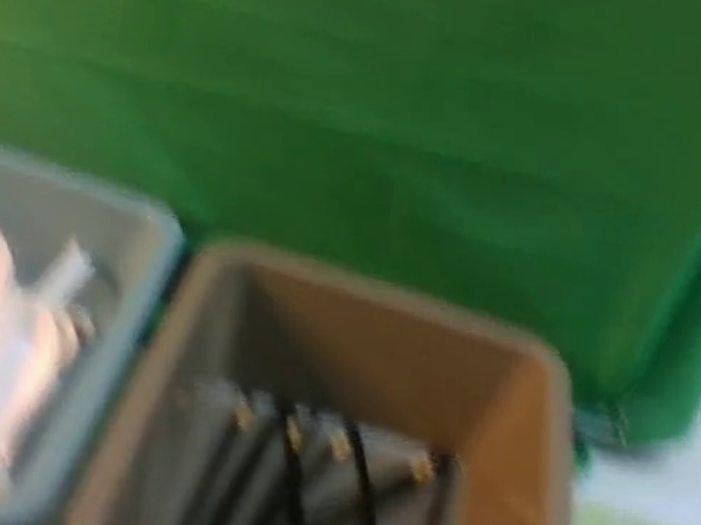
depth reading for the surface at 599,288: 74.8 centimetres.
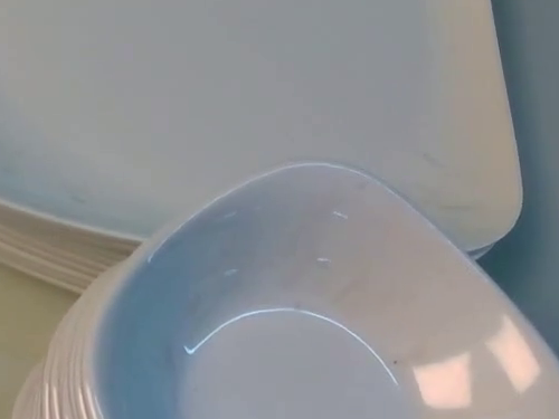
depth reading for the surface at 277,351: 29.6 centimetres.
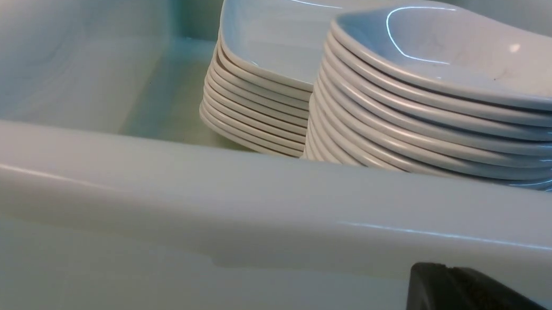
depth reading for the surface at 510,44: 27.6 centimetres.
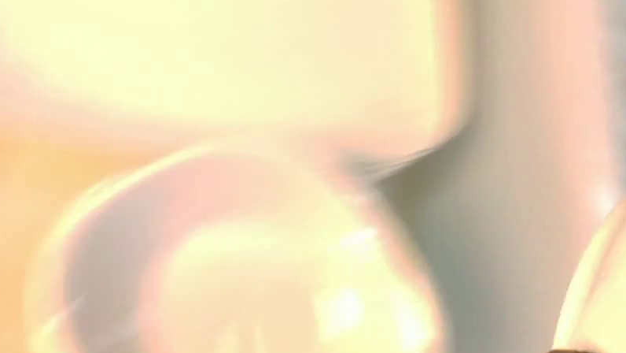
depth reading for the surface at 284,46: 39.5 centimetres.
